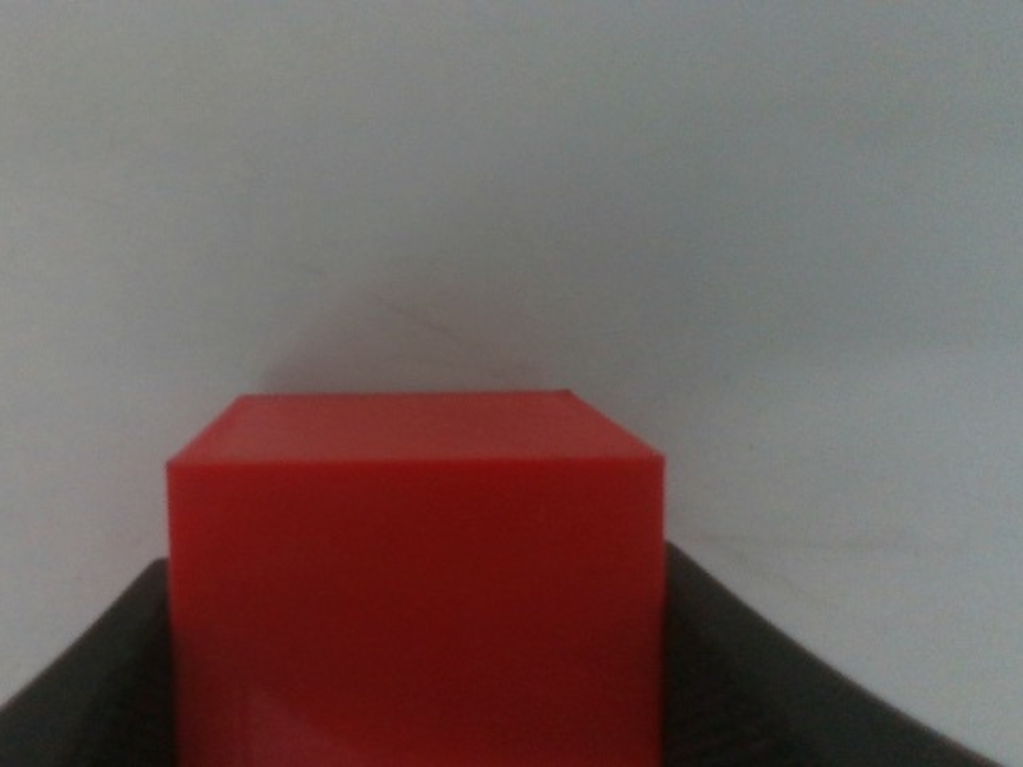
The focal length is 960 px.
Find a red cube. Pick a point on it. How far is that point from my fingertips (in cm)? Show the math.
Where the fingertips would meet: pixel (423, 635), depth ≈ 11.9 cm
Red cube: pixel (418, 531), depth ≈ 9.9 cm
Ahead = object depth − fingertip depth = 9.9 − 11.9 = -2.0 cm
Right of the fingertips ≈ -0.1 cm
Down from the fingertips ≈ -1.6 cm
Straight-line distance = √(ahead² + right² + down²) = √((-2.0)² + (-0.1)² + (-1.6)²) = 2.6 cm
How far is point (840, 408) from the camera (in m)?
0.16
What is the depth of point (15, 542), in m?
0.15
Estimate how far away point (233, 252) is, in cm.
15.0
